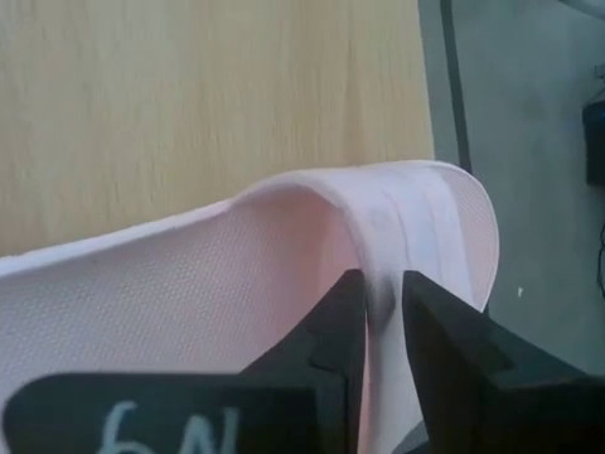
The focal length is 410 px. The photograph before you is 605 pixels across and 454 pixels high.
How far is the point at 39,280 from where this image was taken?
0.417 ft

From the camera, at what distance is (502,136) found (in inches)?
69.32

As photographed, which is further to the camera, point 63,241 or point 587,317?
point 587,317

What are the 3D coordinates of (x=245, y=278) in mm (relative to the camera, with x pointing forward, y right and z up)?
(156, -21, -19)

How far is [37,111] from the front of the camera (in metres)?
0.129

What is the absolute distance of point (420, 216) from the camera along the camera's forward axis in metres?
0.131

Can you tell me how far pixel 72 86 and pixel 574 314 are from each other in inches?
90.71

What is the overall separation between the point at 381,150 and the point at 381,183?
72 millimetres

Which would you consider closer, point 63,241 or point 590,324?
point 63,241

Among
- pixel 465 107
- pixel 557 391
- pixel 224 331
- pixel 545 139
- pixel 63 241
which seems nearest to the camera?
pixel 557 391

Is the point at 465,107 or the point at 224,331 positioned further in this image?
the point at 465,107

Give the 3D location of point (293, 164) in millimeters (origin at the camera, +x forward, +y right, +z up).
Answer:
(171, -4, 26)

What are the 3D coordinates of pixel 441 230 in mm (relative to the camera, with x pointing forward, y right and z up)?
(138, 48, -1)

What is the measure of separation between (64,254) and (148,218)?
26 millimetres

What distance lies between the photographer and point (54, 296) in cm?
12.9

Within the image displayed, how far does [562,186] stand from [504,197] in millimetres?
474

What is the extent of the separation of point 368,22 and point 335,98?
0.157 feet

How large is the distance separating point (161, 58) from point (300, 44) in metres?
0.060

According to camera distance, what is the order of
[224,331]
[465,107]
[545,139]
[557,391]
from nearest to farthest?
[557,391] → [224,331] → [465,107] → [545,139]

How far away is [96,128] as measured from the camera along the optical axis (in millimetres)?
137

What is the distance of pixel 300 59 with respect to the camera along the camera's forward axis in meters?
0.178

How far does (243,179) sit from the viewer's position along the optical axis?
0.160 metres

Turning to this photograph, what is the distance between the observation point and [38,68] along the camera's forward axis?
131mm
